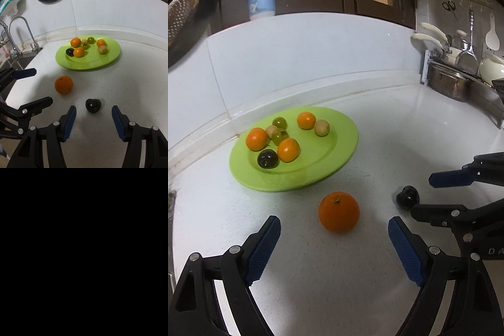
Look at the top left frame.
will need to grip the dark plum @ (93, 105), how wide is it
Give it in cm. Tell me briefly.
The dark plum @ (93, 105) has a width of 2.8cm.
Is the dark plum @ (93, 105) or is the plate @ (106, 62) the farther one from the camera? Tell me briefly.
As for the dark plum @ (93, 105) and the plate @ (106, 62), the farther away is the plate.
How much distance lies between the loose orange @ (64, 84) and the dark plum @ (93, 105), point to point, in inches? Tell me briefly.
distance from the loose orange @ (64, 84) to the dark plum @ (93, 105) is roughly 2.8in
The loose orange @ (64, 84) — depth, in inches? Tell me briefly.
The distance from the camera to the loose orange @ (64, 84) is 6.3in.
